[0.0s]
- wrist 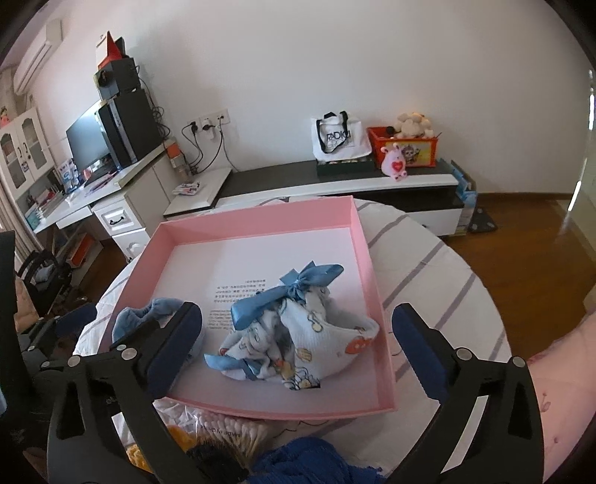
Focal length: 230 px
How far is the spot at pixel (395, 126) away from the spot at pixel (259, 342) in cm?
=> 125.3 cm
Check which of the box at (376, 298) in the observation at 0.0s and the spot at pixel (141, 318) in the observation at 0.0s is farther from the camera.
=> The spot at pixel (141, 318) in the observation at 0.0s
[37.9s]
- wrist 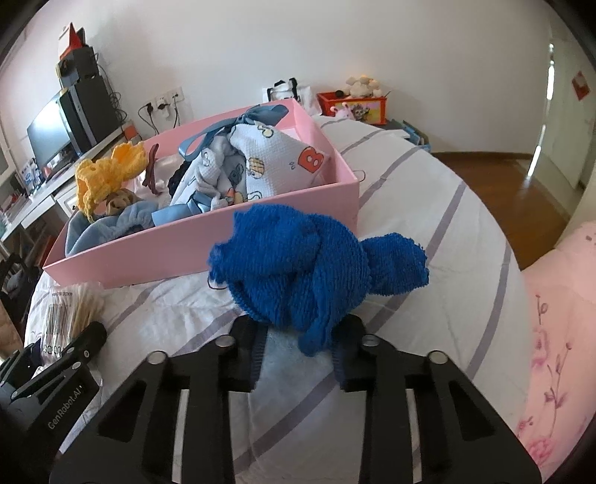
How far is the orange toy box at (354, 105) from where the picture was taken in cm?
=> 100.9 cm
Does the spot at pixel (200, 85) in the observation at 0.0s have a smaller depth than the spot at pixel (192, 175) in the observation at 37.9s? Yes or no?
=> No
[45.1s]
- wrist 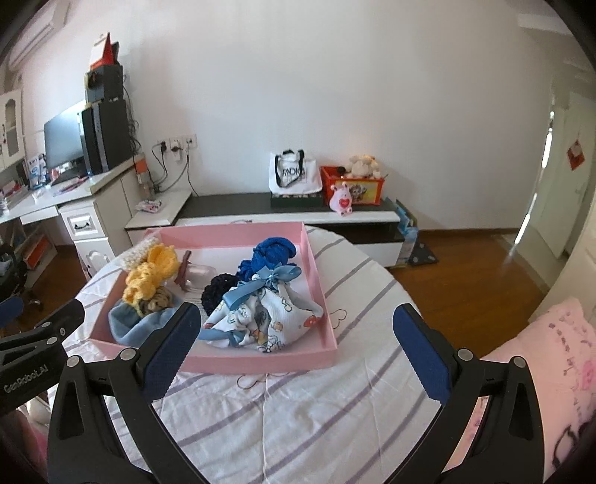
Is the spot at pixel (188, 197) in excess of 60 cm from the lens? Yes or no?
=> Yes
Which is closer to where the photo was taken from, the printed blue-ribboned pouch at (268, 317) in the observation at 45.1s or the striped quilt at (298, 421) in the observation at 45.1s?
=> The striped quilt
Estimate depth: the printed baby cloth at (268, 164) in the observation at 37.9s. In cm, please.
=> 13.8 cm
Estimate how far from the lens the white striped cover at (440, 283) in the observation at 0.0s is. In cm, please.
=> 21.3 cm
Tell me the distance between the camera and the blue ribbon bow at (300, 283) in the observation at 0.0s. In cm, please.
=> 17.4 cm
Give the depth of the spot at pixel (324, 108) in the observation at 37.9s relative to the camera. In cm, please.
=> 104.3 cm
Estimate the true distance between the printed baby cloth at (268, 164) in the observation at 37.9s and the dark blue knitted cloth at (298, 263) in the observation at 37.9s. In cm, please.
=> 8.3 cm
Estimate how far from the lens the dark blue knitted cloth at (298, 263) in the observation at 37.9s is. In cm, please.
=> 7.9 cm
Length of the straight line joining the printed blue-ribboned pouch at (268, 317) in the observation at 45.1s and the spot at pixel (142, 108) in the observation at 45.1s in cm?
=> 146.1 cm
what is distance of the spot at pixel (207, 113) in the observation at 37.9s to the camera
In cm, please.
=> 110.9 cm
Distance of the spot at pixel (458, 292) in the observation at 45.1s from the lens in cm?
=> 127.7 cm
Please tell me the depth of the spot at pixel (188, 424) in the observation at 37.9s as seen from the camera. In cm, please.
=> 4.0 cm
